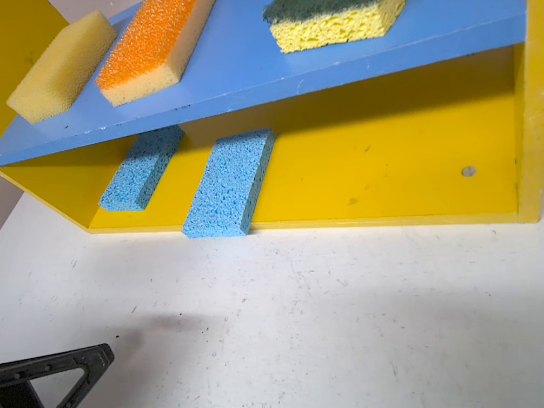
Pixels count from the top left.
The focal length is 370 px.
Measured from the camera, the blue sponge seen at (x=234, y=174) is 377 millimeters away.
The maximum extent of the blue sponge seen at (x=234, y=174) is roughly 116 millimeters.
The image puts the orange-topped seen at (x=147, y=61) at a depth of 251 millimeters.
